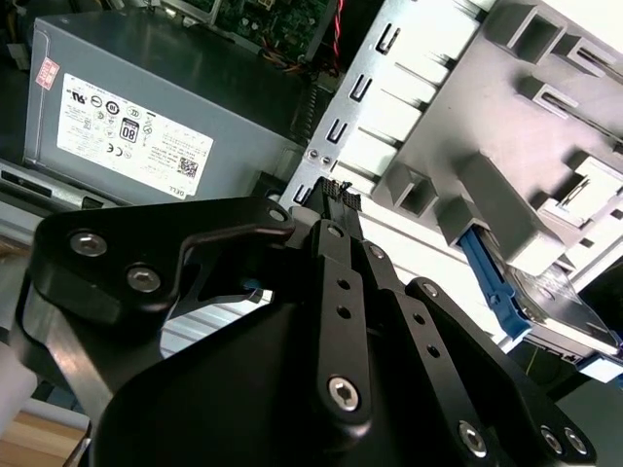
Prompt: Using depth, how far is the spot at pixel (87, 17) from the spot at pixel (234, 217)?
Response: About 18 cm

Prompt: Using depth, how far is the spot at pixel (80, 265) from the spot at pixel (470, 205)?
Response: About 36 cm

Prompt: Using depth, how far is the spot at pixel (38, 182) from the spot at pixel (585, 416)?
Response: About 212 cm

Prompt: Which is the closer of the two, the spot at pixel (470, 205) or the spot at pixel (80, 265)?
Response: The spot at pixel (80, 265)

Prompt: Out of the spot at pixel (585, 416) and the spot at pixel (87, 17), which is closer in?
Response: The spot at pixel (87, 17)

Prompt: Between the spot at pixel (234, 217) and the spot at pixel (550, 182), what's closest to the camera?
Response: The spot at pixel (234, 217)

